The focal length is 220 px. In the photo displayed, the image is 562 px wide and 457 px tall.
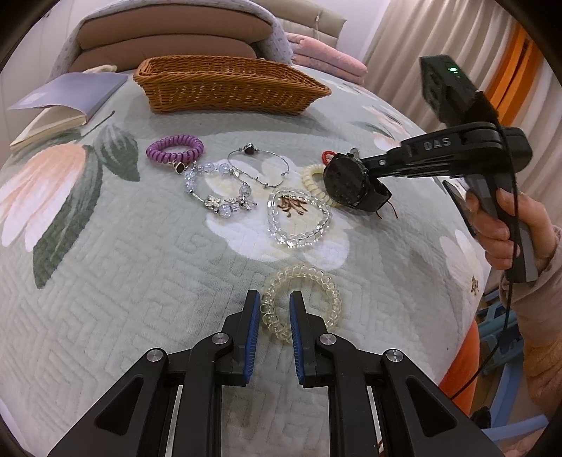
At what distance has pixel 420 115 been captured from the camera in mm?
1356

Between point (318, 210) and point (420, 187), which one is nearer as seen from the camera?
point (318, 210)

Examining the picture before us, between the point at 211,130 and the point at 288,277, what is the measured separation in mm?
192

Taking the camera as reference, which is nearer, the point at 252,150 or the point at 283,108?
the point at 252,150

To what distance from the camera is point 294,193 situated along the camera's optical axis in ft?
0.627

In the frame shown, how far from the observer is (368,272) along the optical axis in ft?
0.537

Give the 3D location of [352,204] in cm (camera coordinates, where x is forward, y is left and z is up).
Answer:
(18.9, -7.0, 3.3)

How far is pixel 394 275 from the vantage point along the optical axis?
6.74 inches

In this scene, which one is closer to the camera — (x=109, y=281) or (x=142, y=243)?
(x=109, y=281)

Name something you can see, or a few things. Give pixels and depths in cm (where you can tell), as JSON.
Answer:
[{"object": "wicker basket", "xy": [228, 88], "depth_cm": 22.3}, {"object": "open notebook", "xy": [59, 102]}, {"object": "clear coil hair tie", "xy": [316, 291]}, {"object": "silver bangle", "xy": [260, 165]}, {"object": "floral quilt", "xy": [123, 264], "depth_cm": 11.0}, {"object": "clear bead bracelet", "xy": [299, 239]}]

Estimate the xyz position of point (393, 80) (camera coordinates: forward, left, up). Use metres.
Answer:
(1.444, -1.130, 1.547)

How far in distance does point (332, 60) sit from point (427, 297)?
155.1 centimetres

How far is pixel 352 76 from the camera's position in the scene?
1186mm

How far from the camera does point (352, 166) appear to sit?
17.9 centimetres

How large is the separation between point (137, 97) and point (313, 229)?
35.8 centimetres

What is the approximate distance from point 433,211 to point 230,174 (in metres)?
0.312

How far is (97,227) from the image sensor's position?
116 millimetres

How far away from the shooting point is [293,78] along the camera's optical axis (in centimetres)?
33.9
